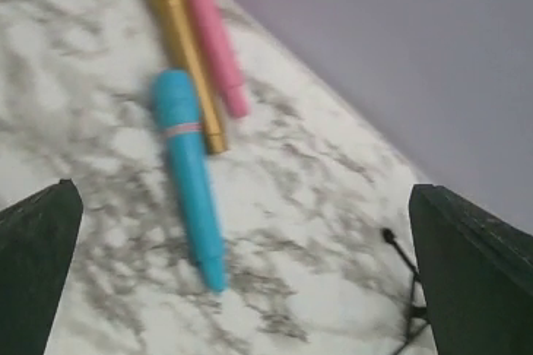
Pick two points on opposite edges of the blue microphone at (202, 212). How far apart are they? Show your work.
Physical size ≈ 23.2 cm
Edges: (167, 70), (222, 290)
Size in pixels = √((222 - 167)² + (290 - 70)²) = 227 px
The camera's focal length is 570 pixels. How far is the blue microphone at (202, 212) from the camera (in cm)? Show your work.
Depth = focal length · physical size / size in pixels = 570 · 23.2 / 227 = 58.3 cm
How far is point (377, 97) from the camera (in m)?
0.81
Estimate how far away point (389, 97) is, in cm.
80.7
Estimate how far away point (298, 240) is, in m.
0.69
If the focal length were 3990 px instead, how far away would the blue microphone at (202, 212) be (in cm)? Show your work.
Depth = focal length · physical size / size in pixels = 3990 · 23.2 / 227 = 407.8 cm
